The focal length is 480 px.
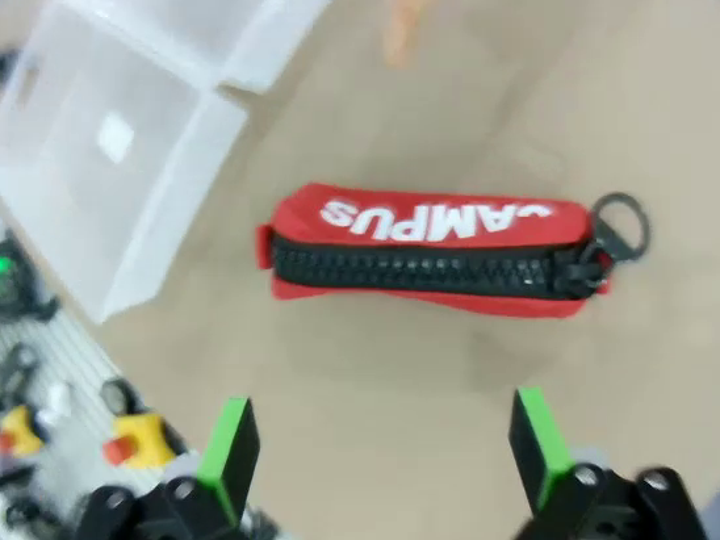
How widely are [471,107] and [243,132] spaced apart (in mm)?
188

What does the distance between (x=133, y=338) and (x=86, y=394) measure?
343 mm

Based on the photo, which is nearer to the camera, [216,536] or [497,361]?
[216,536]

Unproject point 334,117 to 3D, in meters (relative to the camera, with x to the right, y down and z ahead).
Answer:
(-0.020, -0.118, 0.358)

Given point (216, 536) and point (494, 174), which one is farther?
point (494, 174)

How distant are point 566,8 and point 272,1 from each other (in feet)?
0.699

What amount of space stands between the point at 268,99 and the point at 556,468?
0.358 meters

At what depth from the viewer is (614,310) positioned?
301 millimetres

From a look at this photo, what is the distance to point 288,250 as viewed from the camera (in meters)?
0.269

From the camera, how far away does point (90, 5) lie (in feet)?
1.152

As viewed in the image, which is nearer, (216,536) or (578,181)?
(216,536)

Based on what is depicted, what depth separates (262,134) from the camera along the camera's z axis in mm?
380

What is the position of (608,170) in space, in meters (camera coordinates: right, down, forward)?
(0.172, -0.069, 0.295)

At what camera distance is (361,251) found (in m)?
0.253

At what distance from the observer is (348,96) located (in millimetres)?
353

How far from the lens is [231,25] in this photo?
382mm

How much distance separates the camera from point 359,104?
1.151ft

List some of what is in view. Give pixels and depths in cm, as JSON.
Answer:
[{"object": "pouch", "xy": [435, 251], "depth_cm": 24.4}]
